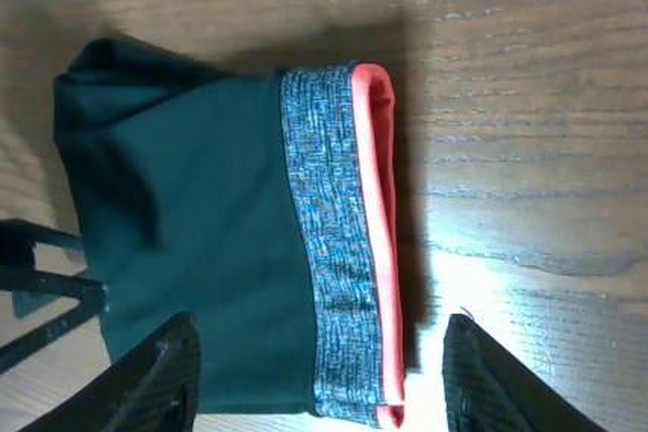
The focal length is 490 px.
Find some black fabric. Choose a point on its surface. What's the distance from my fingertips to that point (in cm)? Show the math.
Where the fingertips would meet: at (321, 352), depth ~ 9.5 cm
Black fabric: at (167, 123), depth ~ 27.1 cm
Ahead = object depth - fingertip depth = 27.1 - 9.5 = 17.6 cm
Right of the fingertips ~ -8.5 cm
Down from the fingertips ~ -6.2 cm
Straight-line distance = sqrt(ahead**2 + right**2 + down**2) = sqrt(17.6**2 + (-8.5)**2 + (-6.2)**2) = 20.5 cm
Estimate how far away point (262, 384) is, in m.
0.269
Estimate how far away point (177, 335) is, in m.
0.085
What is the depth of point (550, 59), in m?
0.215
